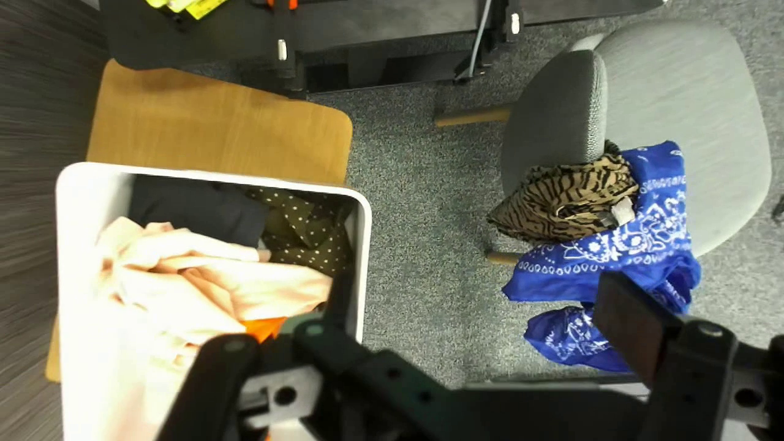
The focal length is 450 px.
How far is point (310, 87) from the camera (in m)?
1.169
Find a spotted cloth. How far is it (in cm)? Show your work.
Pixel: (556, 212)
Edges: (550, 167), (575, 238)
Apparent size = √((575 − 550)² + (238 − 167)²) = 75 px
Actual size ≈ 8.8 cm
Depth = focal length × actual size / apparent size = 450 × 8.8 / 75 = 52.8 cm
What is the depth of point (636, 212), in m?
0.463
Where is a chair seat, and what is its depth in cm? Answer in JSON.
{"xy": [682, 95], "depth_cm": 82.0}
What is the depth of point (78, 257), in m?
0.446
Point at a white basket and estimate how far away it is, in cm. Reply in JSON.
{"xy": [94, 184], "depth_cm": 45.4}
